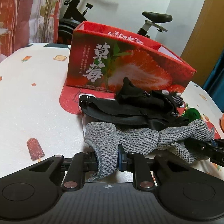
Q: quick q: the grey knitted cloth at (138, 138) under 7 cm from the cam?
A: Nope
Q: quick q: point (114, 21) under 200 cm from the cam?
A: Yep
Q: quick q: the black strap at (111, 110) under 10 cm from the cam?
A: Nope
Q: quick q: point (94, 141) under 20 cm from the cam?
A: Yep
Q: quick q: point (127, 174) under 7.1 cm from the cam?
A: Nope
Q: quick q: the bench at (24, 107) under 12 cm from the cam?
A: Nope
